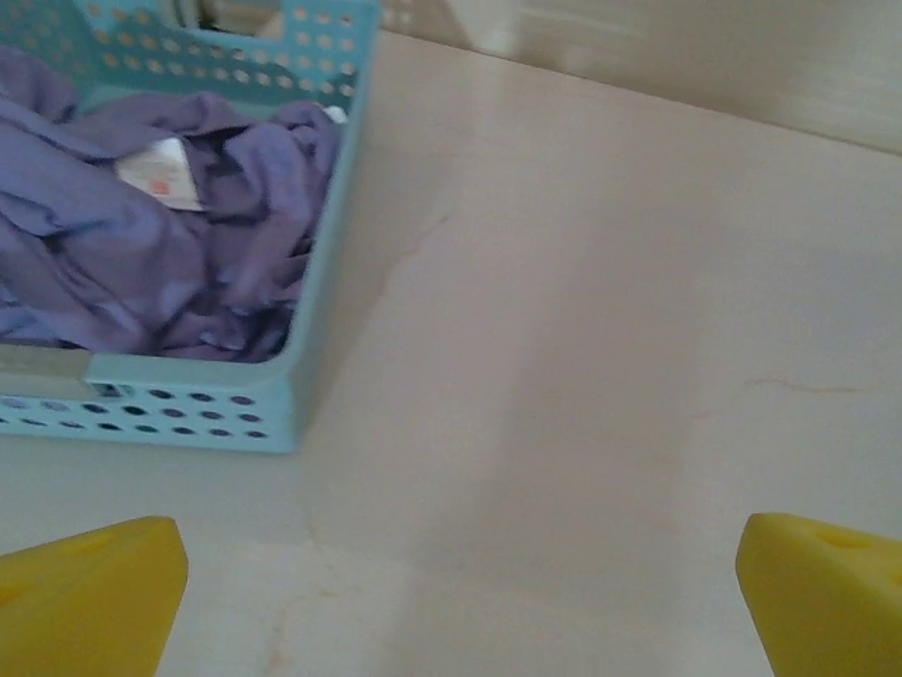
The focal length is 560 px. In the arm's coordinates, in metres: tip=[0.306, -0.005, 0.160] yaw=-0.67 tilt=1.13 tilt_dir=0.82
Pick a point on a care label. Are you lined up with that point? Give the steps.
Care label: pixel (158, 169)
Spot straight below the gripper: (402, 669)
Offset right in the image: about -0.128 m
Offset up in the image: about 0.188 m
Image right, in the arm's axes = (cos(yaw), sin(yaw)) = (cos(-0.67), sin(-0.67)) = (0.784, -0.621)
Image up, in the arm's axes = (-sin(yaw), cos(yaw)) = (0.621, 0.784)
Move = offset right * image right + offset up * image up = -0.128 * (0.784, -0.621) + 0.188 * (0.621, 0.784) = (0.016, 0.227) m
Target = tip + move = (0.306, -0.005) + (0.016, 0.227) = (0.322, 0.222) m
Distance to move = sqrt(0.016^2 + 0.227^2) = 0.228 m
Lined up (within 0.02 m)? 0.228 >= 0.02, so no
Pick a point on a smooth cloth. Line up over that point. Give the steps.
Smooth cloth: pixel (107, 271)
Spot straight below the gripper: (402, 669)
Offset right in the image: about -0.133 m
Offset up in the image: about 0.132 m
Image right, in the arm's axes = (cos(yaw), sin(yaw)) = (cos(-0.67), sin(-0.67)) = (0.784, -0.621)
Image up, in the arm's axes = (-sin(yaw), cos(yaw)) = (0.621, 0.784)
Move = offset right * image right + offset up * image up = -0.133 * (0.784, -0.621) + 0.132 * (0.621, 0.784) = (-0.022, 0.186) m
Target = tip + move = (0.306, -0.005) + (-0.022, 0.186) = (0.284, 0.181) m
Distance to move = sqrt((-0.022)^2 + 0.186^2) = 0.187 m
Lined up before moving (within 0.02 m)? 0.187 >= 0.02, so no
